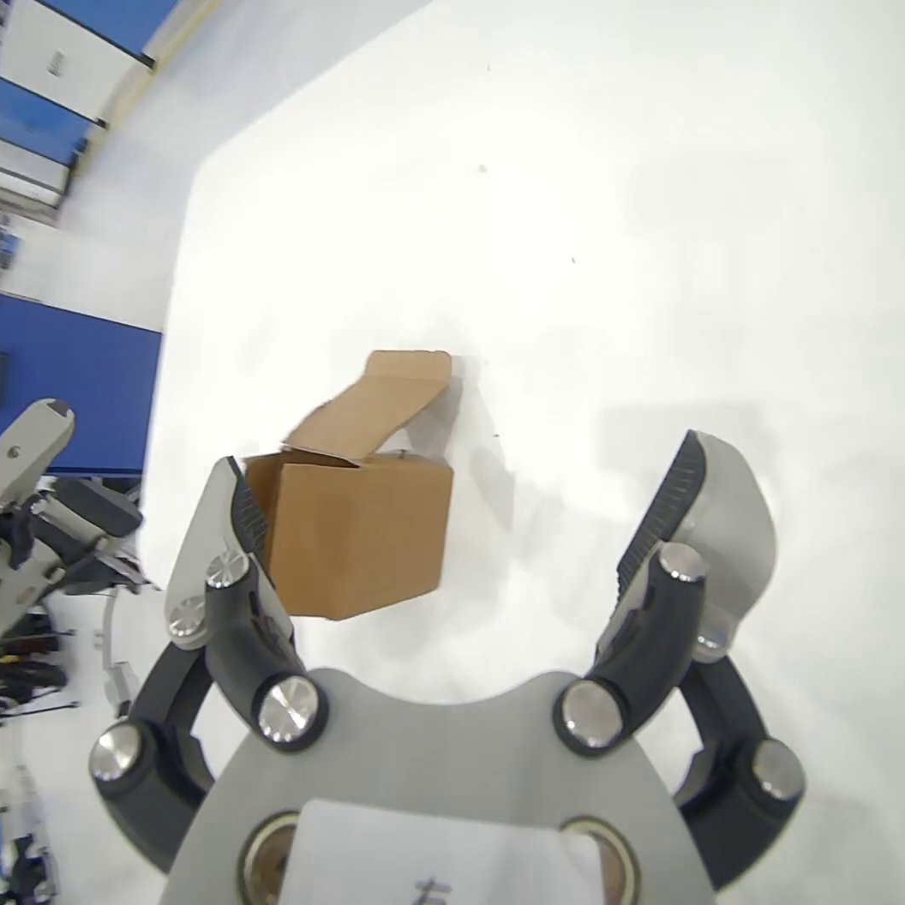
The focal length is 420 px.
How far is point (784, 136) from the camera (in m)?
0.182
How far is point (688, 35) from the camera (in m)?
0.208
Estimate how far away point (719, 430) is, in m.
0.187
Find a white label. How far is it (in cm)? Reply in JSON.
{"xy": [349, 853], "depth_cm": 4.3}
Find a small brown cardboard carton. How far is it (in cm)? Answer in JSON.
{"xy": [356, 523], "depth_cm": 20.4}
